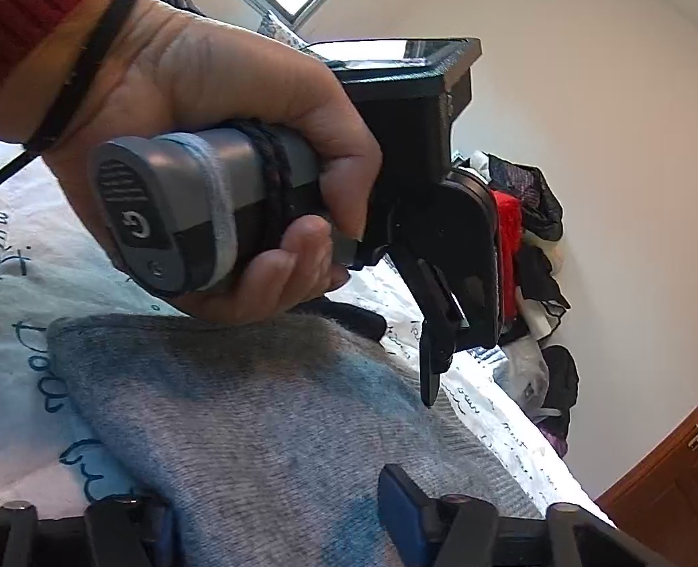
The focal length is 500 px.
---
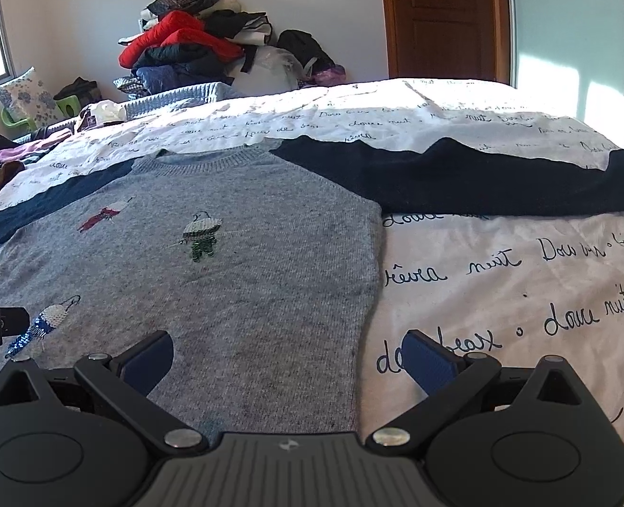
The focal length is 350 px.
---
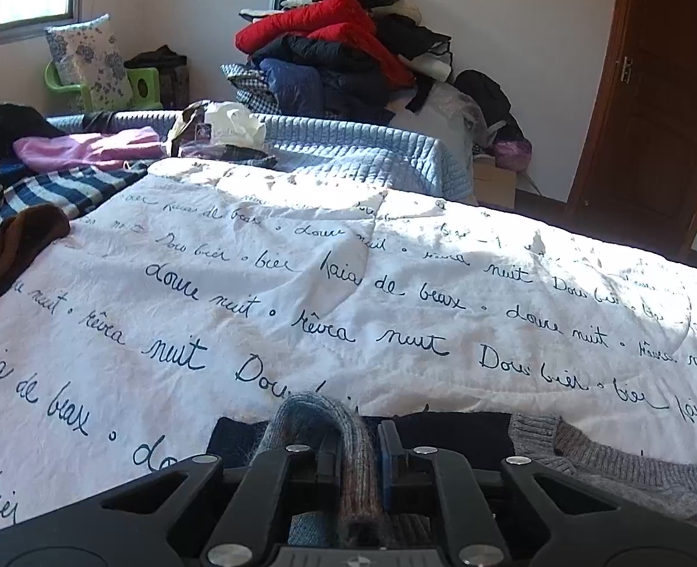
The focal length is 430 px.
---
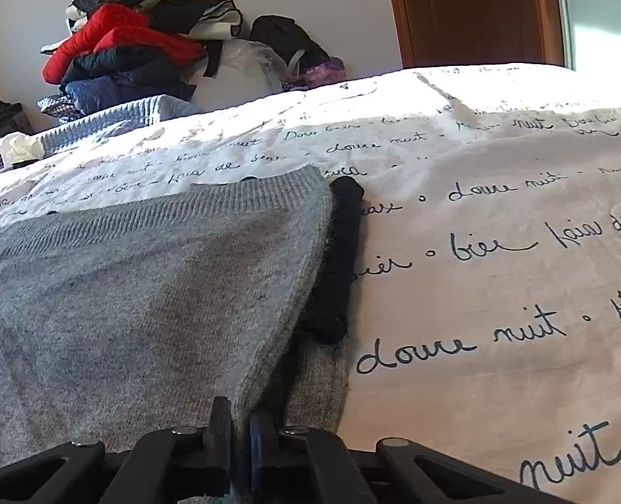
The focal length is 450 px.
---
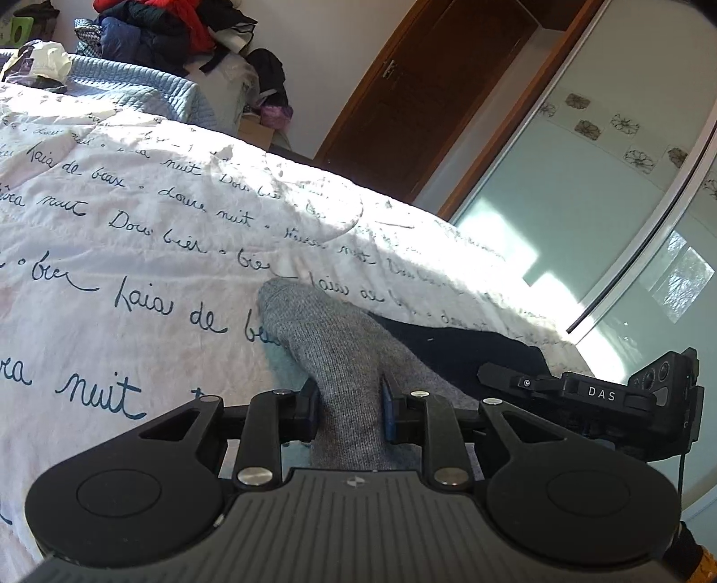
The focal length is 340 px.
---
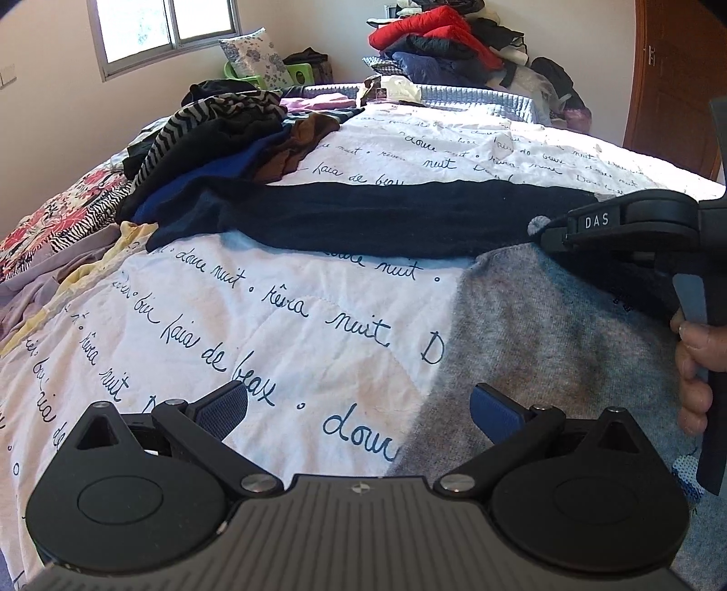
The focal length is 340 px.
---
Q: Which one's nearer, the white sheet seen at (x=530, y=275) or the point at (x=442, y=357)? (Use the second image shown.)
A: The point at (x=442, y=357)
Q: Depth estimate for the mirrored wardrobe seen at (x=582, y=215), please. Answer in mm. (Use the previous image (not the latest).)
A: 918 millimetres
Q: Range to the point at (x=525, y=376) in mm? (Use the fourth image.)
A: 158 millimetres
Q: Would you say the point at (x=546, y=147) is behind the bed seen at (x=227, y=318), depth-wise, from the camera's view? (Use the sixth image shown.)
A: Yes
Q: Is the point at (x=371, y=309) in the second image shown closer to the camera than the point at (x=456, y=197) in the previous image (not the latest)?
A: Yes
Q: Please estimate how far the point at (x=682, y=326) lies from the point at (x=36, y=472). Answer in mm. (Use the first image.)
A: 2614 millimetres
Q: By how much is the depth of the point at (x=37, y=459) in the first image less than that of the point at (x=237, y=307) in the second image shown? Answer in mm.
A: 121 millimetres
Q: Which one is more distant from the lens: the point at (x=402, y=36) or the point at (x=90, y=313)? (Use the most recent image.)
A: The point at (x=402, y=36)
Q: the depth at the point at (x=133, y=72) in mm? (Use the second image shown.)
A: 1674 millimetres
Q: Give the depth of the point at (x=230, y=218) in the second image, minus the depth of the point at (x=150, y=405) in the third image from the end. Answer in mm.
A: 147 millimetres
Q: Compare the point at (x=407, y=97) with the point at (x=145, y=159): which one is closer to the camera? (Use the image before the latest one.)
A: The point at (x=145, y=159)
